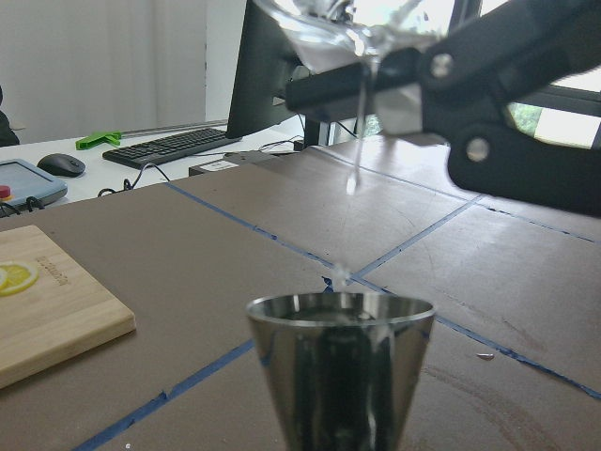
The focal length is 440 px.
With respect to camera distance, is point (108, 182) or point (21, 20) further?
point (21, 20)

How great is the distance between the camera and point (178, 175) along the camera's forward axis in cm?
108.9

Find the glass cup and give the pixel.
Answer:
(330,24)

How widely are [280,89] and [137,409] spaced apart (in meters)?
0.873

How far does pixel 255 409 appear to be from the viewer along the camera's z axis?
0.337 metres

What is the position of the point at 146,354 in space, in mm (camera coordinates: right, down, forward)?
(-133, 110, 378)

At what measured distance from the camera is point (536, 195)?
0.089m

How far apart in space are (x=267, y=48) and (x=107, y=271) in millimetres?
623

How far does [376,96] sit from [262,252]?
466 millimetres

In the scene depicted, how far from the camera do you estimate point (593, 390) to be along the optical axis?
392 millimetres

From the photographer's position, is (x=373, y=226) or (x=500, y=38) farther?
(x=373, y=226)

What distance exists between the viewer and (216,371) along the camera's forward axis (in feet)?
1.207

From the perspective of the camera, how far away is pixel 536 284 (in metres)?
0.560

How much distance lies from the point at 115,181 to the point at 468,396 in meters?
0.884

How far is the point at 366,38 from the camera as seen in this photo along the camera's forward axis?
10.6 cm

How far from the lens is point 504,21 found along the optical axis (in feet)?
0.291

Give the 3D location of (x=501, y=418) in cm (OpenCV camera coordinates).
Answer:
(16.2, 15.4, 35.2)

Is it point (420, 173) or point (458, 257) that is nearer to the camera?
point (458, 257)
